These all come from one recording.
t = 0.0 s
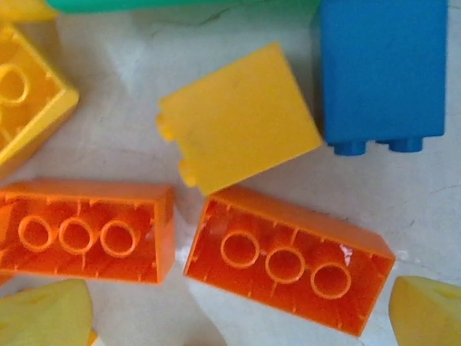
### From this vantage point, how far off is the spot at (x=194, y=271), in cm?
Depth: 12.6 cm.

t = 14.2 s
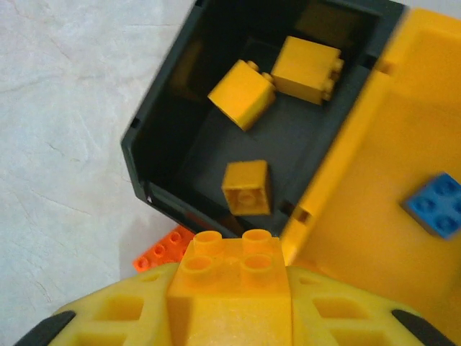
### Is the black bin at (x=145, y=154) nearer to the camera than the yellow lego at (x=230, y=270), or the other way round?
The yellow lego is nearer the lens.

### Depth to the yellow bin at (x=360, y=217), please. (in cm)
21.1 cm, roughly.

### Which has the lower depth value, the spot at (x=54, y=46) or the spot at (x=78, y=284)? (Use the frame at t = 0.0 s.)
The spot at (x=78, y=284) is nearer.

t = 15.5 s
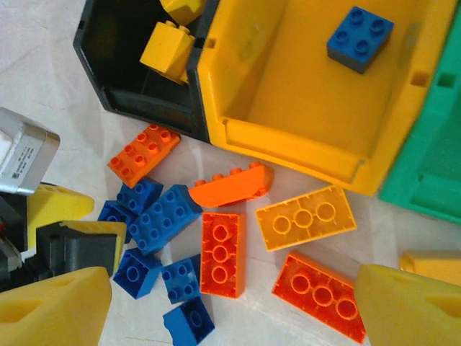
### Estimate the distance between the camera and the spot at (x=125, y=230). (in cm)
Looks like 23.1 cm.

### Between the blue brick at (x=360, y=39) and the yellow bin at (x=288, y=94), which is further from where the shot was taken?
The yellow bin, I'd say.

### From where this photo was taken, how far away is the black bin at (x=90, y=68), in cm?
Roughly 23.2 cm from the viewpoint.

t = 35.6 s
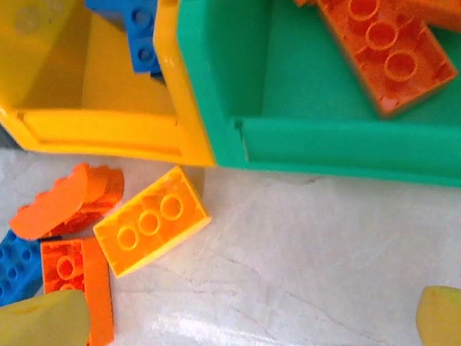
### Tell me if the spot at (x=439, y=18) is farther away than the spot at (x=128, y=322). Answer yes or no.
no

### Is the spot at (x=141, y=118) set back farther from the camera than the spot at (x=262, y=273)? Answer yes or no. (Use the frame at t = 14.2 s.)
yes

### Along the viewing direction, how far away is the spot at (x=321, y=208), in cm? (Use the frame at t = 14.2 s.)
I'd say 14.9 cm.

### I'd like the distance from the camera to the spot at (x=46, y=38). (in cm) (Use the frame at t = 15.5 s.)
Estimated at 36.0 cm.

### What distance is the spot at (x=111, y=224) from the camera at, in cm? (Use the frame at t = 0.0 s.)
It's about 12.6 cm away.

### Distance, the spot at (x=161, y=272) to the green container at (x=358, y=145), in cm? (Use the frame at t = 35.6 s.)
Just about 13.6 cm.

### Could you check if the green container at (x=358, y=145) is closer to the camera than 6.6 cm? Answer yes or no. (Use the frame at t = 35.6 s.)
no

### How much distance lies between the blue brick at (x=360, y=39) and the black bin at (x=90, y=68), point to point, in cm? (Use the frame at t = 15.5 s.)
Just about 20.8 cm.

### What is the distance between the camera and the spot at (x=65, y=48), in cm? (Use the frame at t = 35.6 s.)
21.5 cm, roughly.

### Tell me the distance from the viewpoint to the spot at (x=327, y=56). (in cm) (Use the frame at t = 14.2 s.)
The camera is 19.8 cm from the spot at (x=327, y=56).

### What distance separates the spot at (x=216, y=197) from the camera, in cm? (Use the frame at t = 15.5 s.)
Depth: 21.5 cm.

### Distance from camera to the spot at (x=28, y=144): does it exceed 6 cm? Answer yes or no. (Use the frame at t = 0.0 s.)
yes

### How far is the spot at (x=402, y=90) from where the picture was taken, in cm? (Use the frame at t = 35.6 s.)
Maybe 14.4 cm.

